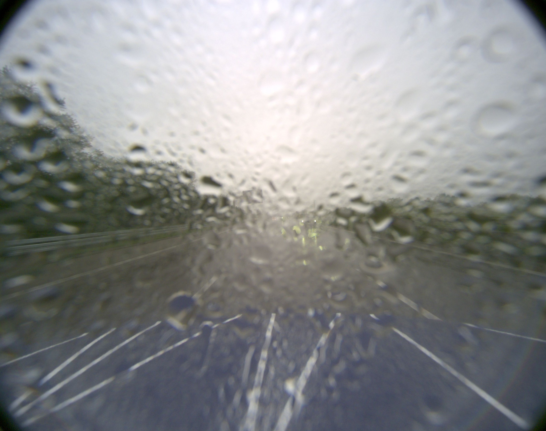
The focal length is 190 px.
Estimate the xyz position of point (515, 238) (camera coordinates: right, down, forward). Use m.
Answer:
(7.38, 0.65, 5.85)

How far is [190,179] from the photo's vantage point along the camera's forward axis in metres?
43.9

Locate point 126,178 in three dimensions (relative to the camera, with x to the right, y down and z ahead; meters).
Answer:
(-22.31, -5.90, 28.99)

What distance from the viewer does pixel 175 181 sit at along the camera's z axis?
126ft

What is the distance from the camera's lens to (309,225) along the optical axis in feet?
83.6

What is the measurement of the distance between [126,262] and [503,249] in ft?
42.6

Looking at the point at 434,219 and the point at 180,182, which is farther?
the point at 180,182

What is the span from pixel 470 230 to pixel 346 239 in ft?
46.7

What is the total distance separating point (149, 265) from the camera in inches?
271

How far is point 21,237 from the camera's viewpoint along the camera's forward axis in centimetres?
1046

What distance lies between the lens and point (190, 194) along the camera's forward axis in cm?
3959

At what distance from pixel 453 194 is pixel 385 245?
34626 mm

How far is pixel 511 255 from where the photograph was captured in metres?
5.77

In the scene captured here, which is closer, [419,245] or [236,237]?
[419,245]

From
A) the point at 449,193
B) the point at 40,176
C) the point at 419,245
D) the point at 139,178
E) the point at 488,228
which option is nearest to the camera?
the point at 488,228

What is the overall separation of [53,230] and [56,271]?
797cm

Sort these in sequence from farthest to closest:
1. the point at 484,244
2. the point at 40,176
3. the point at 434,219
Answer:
the point at 40,176 > the point at 434,219 > the point at 484,244

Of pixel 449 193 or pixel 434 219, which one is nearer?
pixel 434 219

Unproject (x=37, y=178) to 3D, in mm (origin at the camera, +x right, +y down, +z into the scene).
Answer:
(-13770, -2256, 11163)

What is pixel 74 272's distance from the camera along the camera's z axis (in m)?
6.21

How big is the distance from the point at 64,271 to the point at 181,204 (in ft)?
103

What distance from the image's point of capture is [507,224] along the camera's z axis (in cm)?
622

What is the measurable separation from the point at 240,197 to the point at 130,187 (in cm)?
2694
